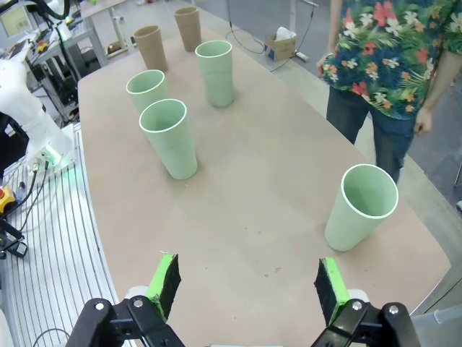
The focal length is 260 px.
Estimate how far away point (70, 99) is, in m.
2.146
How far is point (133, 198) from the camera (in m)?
0.540
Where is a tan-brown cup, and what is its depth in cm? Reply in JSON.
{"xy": [148, 37], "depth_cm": 67.3}
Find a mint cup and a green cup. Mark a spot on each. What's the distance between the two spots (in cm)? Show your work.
Mint cup: at (366, 200), depth ≈ 37.8 cm
Green cup: at (172, 131), depth ≈ 42.3 cm
Difference across the image ≈ 33.9 cm
Depth difference = 42.3 - 37.8 = 4.5 cm
Distance = √(difference across the image² + depth difference²) = √(33.9² + 4.5²) = 34.2 cm
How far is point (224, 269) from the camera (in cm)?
43.9
